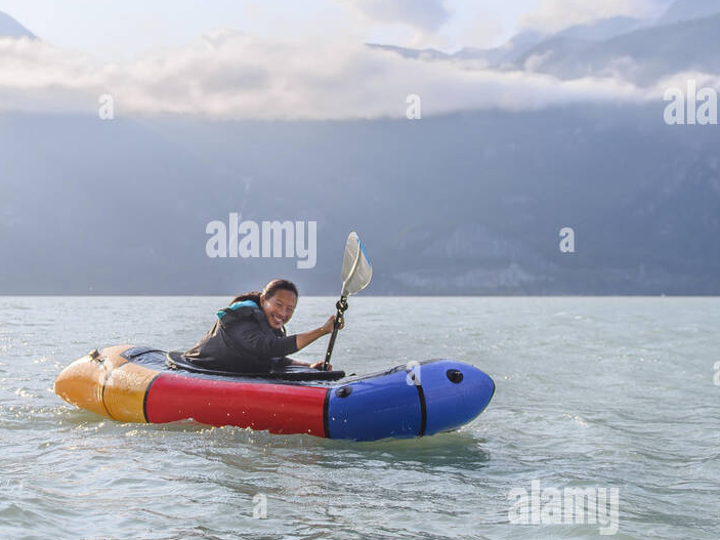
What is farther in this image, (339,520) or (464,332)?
(464,332)

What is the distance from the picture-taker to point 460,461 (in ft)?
34.0

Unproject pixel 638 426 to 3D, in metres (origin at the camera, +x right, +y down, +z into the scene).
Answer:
(3.74, 2.13, 13.25)

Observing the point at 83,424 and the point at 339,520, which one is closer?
the point at 339,520

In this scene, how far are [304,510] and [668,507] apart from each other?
121 inches

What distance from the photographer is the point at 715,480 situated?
31.1ft

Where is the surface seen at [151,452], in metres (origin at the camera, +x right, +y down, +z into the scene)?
(-2.28, 2.00, 10.16)

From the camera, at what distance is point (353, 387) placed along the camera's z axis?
10.8m

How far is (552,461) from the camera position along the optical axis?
1060 cm

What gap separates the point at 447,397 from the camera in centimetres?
1086

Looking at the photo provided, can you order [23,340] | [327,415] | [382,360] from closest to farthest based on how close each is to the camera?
[327,415] < [382,360] < [23,340]

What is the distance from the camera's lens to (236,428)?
36.2 feet

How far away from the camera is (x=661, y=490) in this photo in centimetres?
900

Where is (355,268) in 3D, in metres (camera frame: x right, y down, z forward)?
(-0.07, -0.01, 12.85)

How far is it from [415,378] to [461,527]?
350cm

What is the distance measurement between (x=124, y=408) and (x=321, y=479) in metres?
3.81

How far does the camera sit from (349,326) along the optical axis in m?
45.7

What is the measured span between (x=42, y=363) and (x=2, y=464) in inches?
487

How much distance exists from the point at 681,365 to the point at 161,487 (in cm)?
1811

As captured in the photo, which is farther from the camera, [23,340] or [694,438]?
[23,340]

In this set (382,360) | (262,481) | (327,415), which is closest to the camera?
(262,481)

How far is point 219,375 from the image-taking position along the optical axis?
11523 millimetres

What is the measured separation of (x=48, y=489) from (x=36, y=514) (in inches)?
40.5
